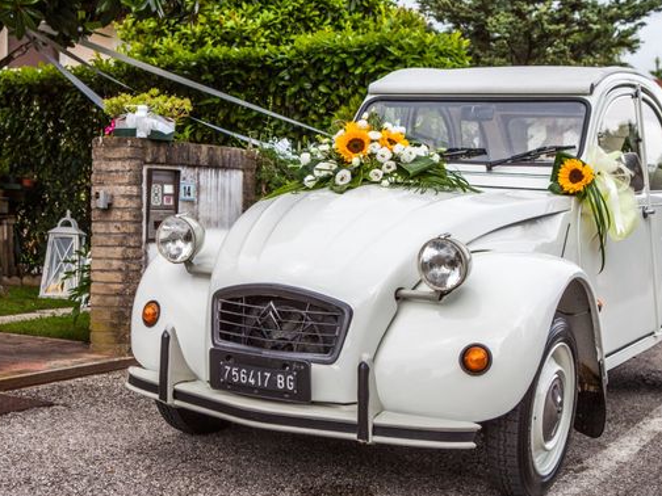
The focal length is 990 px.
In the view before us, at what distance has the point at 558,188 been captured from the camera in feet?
16.4

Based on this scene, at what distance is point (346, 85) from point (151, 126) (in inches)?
118

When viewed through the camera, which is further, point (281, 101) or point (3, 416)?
point (281, 101)

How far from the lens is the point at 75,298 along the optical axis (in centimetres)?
786

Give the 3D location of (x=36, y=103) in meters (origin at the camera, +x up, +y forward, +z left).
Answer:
(1.76, 11.88, 3.58)

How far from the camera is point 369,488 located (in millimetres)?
4340

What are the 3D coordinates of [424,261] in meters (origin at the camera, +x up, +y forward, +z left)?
(-0.06, 4.00, -0.38)

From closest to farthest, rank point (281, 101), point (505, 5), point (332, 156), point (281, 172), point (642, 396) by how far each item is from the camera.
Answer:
point (332, 156)
point (642, 396)
point (281, 172)
point (281, 101)
point (505, 5)

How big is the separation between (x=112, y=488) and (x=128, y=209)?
3.19m

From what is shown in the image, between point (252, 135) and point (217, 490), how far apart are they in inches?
239

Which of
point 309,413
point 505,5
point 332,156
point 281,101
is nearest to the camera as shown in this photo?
point 309,413

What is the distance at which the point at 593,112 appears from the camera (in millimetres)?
5458

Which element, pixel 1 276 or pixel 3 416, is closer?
pixel 3 416

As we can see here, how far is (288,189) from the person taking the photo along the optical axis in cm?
502

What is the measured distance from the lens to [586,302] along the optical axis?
4.58m

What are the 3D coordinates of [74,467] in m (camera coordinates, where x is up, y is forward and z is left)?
(-1.00, 4.48, 1.16)

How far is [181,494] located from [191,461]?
50 cm

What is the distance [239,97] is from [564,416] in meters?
6.66

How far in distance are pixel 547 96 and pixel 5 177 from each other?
7740mm

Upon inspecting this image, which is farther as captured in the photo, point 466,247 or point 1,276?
point 1,276

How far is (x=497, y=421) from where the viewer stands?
4056 mm

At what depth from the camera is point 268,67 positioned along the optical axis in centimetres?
1014

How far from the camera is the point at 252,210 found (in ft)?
15.9
